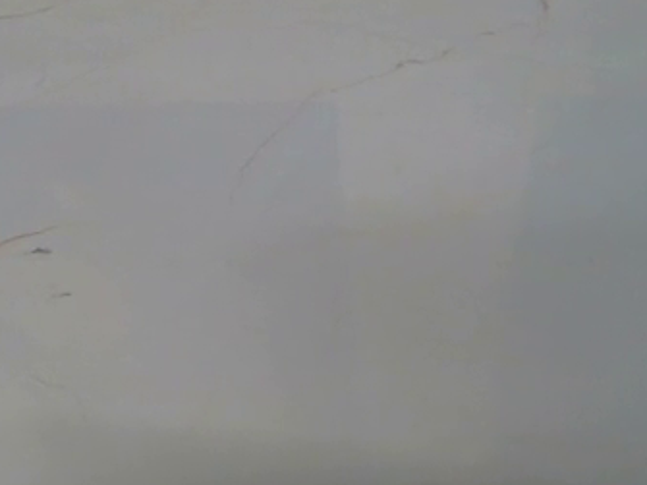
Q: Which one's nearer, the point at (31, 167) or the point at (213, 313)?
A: The point at (213, 313)
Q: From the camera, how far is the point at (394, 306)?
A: Roughly 22.3 centimetres
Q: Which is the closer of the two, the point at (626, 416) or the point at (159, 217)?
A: The point at (626, 416)
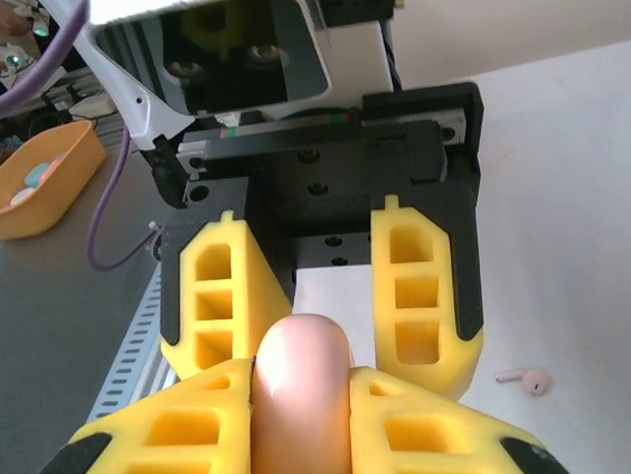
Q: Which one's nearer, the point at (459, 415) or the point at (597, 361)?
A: The point at (459, 415)
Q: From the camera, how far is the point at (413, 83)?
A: Roughly 69.9 centimetres
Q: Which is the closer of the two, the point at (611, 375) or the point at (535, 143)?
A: The point at (611, 375)
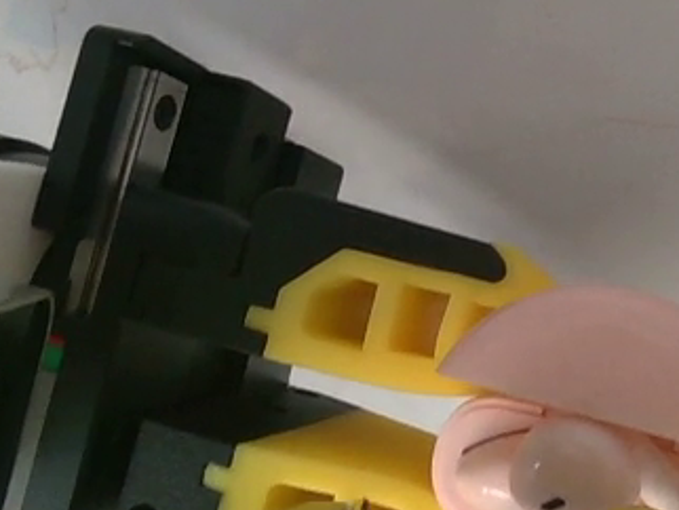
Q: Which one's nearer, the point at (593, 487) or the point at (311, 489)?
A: The point at (593, 487)
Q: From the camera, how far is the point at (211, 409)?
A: Roughly 14.4 centimetres
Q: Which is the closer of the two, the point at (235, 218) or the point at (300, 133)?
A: The point at (235, 218)
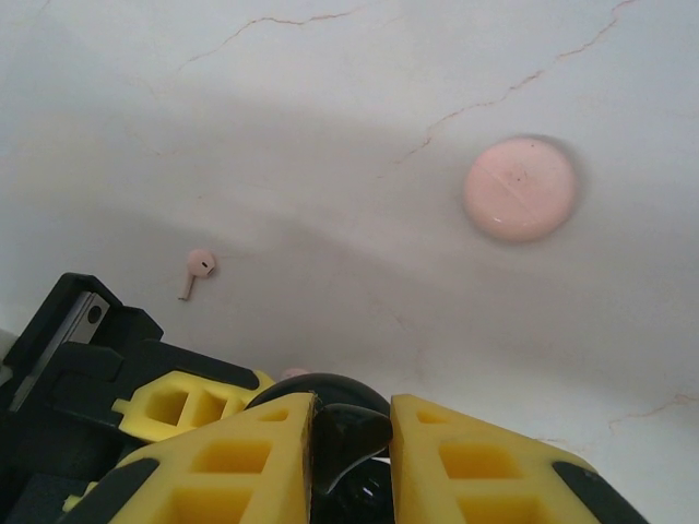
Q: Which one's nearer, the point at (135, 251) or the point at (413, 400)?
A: The point at (413, 400)
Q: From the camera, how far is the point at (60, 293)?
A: Roughly 13.9 centimetres
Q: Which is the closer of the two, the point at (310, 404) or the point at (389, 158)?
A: The point at (310, 404)
